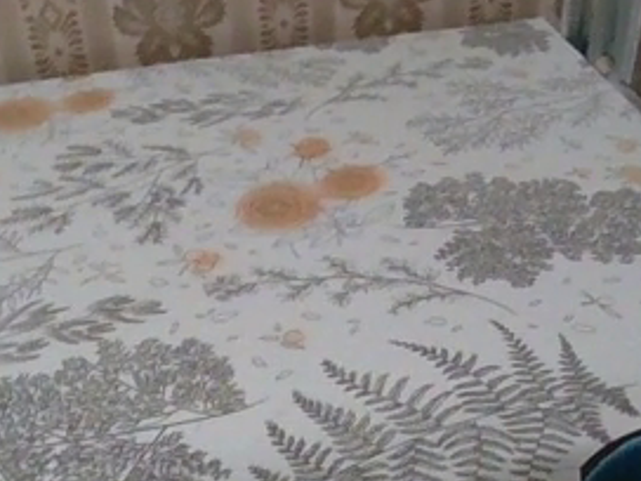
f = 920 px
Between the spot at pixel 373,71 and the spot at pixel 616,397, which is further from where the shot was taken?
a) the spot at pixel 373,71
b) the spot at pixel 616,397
a) the spot at pixel 373,71
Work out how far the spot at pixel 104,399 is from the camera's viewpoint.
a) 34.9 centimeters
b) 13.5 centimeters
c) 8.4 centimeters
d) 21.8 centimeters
a) 34.9 centimeters
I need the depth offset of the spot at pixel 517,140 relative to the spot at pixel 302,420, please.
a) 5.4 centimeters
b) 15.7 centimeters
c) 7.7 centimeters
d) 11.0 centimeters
b) 15.7 centimeters
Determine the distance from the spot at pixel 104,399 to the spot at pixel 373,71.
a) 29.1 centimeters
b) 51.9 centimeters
a) 29.1 centimeters
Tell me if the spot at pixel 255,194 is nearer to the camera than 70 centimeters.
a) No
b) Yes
b) Yes
